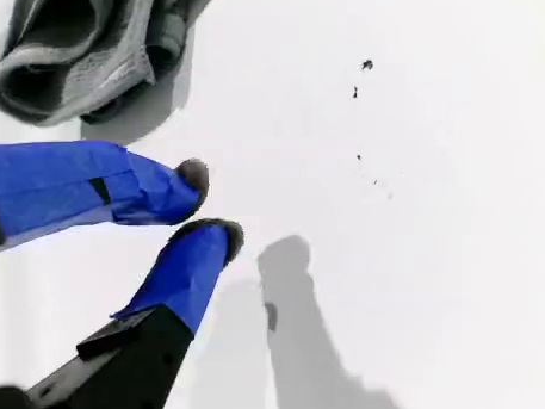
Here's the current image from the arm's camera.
(1) Which one is less deep in the scene, the surface at (522, 345) or the surface at (309, 174)?
Solution: The surface at (522, 345)
(2) For this image, determine the depth of the surface at (438, 302). Report lengths in millimeters.
Solution: About 120 mm
(3) Calculate the distance from the surface at (198, 66) to the surface at (438, 302). Report lengths in millimeters.
Solution: About 145 mm
(4) Can you tell me whether the surface at (198, 66) or the surface at (323, 11) is closer to the camera?
Solution: The surface at (323, 11)
(5) How much distance separates the camera from the surface at (315, 408)? Report lengths in millimeters.
Solution: About 136 mm
(6) I'd like the distance from the camera to the surface at (320, 35). Report lengths in millimeters.
Solution: About 174 mm
